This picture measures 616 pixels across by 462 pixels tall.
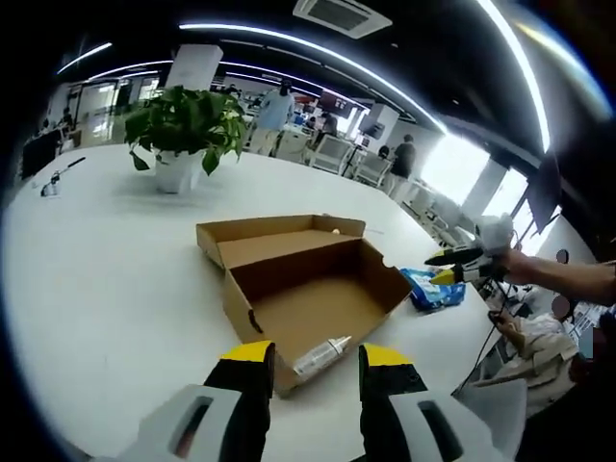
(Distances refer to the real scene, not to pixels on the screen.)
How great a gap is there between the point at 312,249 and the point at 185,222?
29.4 cm

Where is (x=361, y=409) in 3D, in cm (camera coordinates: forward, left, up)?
(21.9, -6.3, -22.7)

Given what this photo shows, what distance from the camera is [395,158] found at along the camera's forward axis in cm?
301.2

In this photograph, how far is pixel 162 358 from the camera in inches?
6.81

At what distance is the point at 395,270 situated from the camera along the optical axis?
1.236 feet

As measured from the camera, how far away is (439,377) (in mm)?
298

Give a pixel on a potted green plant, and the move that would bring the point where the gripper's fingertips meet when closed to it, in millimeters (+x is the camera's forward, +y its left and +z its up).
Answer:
(183, 124), offset (171, 279, 314)

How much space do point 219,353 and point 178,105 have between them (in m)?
0.464

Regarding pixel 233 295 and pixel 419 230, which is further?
pixel 419 230

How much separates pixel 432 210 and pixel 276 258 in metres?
4.456

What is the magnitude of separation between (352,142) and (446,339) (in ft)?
11.747

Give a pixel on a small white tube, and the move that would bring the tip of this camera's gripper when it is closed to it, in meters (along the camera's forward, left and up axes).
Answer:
[322, 355], offset (0.119, -0.010, -0.089)

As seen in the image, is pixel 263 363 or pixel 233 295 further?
pixel 233 295

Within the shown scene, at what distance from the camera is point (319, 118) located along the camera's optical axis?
2.815 m

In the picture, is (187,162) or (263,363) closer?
(263,363)

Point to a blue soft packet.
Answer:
(431,287)

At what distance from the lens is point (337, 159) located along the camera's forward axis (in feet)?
8.521

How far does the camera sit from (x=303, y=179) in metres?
0.868

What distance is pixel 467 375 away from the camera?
1.031 feet

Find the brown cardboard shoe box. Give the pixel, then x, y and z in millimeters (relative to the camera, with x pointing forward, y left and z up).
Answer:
(317, 294), at (370, 0, -81)

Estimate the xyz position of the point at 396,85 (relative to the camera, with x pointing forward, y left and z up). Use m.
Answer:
(2.919, -1.633, 3.415)
